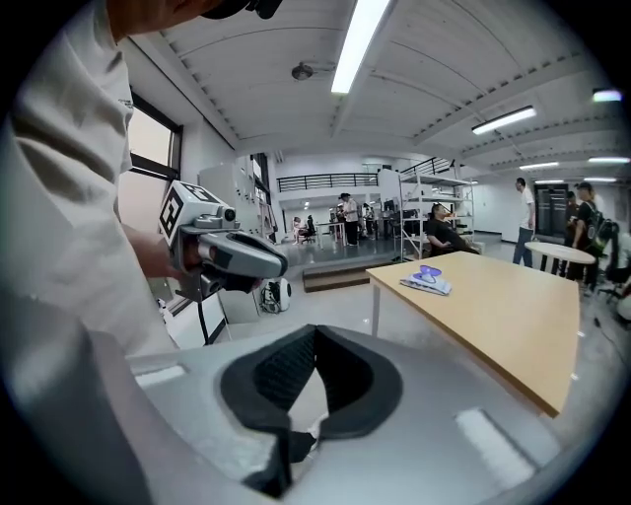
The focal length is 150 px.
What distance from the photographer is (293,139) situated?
2.523 meters

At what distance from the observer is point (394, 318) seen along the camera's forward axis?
1.510 meters

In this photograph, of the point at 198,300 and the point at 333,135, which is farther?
the point at 333,135

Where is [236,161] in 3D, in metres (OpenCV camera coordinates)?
(-1.635, -1.852, 2.525)

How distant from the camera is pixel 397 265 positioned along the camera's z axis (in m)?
0.956

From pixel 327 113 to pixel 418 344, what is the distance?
340.0 cm

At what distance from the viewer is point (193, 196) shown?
161 millimetres

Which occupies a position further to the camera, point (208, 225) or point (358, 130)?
point (358, 130)

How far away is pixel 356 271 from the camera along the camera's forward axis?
2.850 metres

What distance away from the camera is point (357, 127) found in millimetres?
2432

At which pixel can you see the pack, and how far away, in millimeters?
(426, 280), 583 millimeters

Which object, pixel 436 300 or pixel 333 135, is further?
pixel 333 135

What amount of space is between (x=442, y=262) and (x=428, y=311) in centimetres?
67.8

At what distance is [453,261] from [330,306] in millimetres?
1538

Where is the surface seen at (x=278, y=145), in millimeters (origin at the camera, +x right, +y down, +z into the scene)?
(-754, -2111, 2518)

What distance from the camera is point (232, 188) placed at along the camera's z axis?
4.687ft

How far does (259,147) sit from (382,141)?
8.478 ft

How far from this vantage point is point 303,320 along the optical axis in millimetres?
1740
